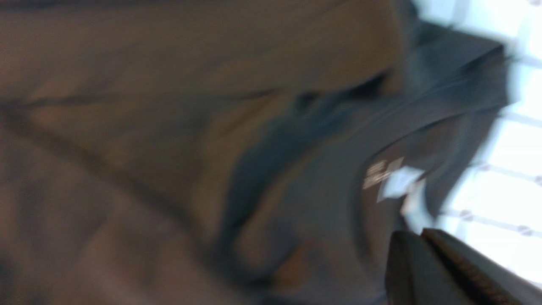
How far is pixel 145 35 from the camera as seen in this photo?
0.737ft

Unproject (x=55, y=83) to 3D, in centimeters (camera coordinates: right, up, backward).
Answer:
(-13.2, 4.5, -22.7)

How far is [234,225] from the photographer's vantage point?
0.832ft

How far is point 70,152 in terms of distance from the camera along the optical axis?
0.780 ft

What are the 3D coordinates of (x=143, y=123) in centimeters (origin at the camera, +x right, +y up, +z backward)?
(-8.3, 2.2, -23.6)

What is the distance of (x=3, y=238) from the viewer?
24.7 centimetres

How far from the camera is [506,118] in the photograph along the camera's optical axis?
24.9 cm

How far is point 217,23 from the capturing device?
22.6 centimetres

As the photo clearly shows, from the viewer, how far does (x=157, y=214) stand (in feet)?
0.817

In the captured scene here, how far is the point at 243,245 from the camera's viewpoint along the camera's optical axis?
0.257 m

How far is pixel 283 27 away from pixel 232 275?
0.163 meters

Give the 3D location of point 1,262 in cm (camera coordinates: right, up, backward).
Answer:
(-18.0, -6.7, -24.9)

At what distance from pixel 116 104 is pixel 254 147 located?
8.7 cm

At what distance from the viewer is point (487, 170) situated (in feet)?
0.836

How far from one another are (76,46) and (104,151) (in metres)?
0.063

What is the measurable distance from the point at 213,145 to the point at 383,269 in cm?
14.0

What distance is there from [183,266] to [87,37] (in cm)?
15.3

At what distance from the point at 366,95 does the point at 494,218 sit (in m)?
0.124
